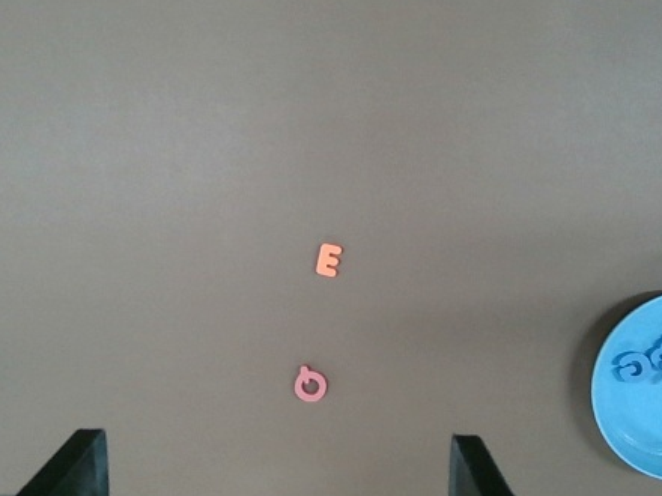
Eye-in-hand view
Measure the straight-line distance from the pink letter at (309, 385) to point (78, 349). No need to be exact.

25 centimetres

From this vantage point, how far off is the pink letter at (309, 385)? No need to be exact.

61 centimetres

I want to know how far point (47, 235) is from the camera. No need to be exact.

59 centimetres

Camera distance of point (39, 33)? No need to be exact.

57 centimetres

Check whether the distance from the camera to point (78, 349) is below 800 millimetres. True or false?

true

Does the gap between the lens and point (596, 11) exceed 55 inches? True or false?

false

